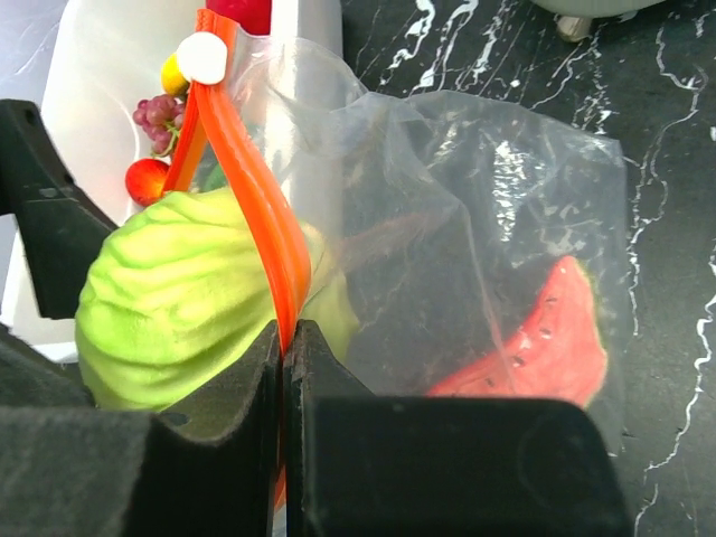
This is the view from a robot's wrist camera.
Checking point [600, 339] against point [267, 263], the one with less depth is point [267, 263].
The camera depth at the watermelon slice at [538, 347] is 34.4cm.
The estimated distance from the bag at [465, 224] to the orange zipper at [258, 224] is 28.0cm.
Relative to the camera, the orange zipper at [258, 224] sits at a depth of 12.8cm.
From the lens, the bag at [465, 224] is about 38.5cm away.
Point [677, 382] is at a depth of 31.3cm.
For point [621, 443] versus point [633, 121], closer to the camera is point [621, 443].
